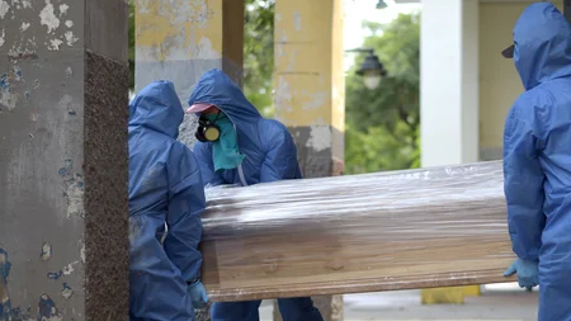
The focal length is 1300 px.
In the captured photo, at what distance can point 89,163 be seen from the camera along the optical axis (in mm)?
5603

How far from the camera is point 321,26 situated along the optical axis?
1193cm

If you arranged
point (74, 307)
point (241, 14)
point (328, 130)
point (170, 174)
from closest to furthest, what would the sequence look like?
point (74, 307), point (170, 174), point (241, 14), point (328, 130)

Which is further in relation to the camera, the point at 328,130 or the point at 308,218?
the point at 328,130

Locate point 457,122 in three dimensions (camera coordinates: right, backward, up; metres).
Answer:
(2.97, -22.43, 0.66)

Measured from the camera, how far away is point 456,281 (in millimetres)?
6459

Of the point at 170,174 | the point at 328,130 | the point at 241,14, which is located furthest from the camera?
the point at 328,130

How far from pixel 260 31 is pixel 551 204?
13.0 meters

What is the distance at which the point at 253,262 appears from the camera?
6.83 m

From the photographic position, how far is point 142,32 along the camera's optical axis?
28.7 ft

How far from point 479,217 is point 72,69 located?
2.19 m

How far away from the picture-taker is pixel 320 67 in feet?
39.1

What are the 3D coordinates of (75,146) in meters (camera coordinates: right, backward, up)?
(-0.89, -5.56, 0.06)

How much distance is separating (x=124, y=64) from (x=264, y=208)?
1290 millimetres

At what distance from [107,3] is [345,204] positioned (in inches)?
67.8

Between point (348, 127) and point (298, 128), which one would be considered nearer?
point (298, 128)

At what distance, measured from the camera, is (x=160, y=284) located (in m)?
6.41

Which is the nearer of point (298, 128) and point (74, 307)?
point (74, 307)

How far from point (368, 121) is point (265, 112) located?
8755mm

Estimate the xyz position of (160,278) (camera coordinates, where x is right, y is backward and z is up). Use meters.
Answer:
(-0.61, -6.40, -0.58)

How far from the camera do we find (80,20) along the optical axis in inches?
220

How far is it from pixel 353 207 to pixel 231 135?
47.2 inches

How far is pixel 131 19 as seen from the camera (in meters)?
15.4
